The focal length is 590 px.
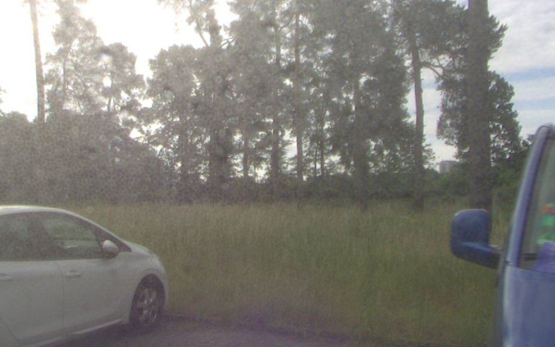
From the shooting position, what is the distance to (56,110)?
62.3 meters

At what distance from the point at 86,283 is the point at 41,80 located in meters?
28.0

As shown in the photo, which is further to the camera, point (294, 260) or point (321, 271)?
point (294, 260)

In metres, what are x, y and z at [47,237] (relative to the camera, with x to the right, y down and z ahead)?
(-2.10, 0.56, 5.15)

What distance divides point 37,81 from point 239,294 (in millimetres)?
26841

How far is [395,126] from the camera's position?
179 feet

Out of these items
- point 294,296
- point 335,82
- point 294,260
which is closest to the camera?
point 294,296

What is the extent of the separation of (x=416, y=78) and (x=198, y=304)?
40.9 m

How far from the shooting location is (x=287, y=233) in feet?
37.2

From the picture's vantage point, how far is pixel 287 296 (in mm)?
7285

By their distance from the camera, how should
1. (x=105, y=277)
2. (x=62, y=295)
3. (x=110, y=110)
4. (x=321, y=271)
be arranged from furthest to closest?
(x=110, y=110) > (x=321, y=271) > (x=105, y=277) > (x=62, y=295)

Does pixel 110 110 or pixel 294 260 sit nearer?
pixel 294 260

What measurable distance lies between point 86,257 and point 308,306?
8.83ft

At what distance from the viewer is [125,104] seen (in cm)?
6028

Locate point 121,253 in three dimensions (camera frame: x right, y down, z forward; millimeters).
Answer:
(-1650, 816, 6075)

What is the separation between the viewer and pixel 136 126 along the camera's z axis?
5803 centimetres

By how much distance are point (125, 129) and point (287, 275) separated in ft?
163

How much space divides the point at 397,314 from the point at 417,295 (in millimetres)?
1001

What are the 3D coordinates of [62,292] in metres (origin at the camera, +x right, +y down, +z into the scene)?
(-1.95, 1.03, 5.10)

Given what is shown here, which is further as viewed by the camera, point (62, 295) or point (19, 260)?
point (62, 295)

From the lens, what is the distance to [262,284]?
7947mm

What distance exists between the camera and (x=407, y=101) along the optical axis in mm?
43550

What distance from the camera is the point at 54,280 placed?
5.02 metres
